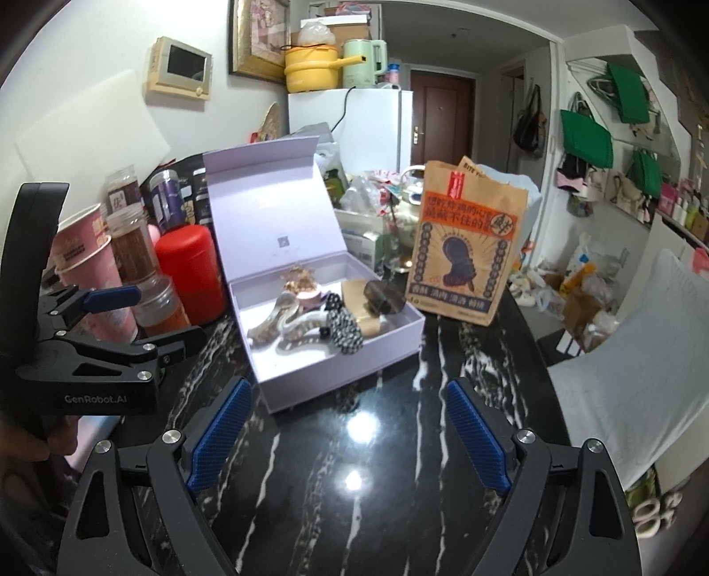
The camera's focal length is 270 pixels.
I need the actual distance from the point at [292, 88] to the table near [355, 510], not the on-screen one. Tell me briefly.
Roughly 126.9 centimetres in a straight line.
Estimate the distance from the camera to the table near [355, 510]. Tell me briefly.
Approximately 20.6 centimetres.
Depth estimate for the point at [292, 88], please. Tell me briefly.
Looks like 84.3 centimetres.
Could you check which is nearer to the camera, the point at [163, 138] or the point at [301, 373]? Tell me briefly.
the point at [301, 373]
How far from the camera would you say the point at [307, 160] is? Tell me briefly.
Close to 49.9 centimetres.
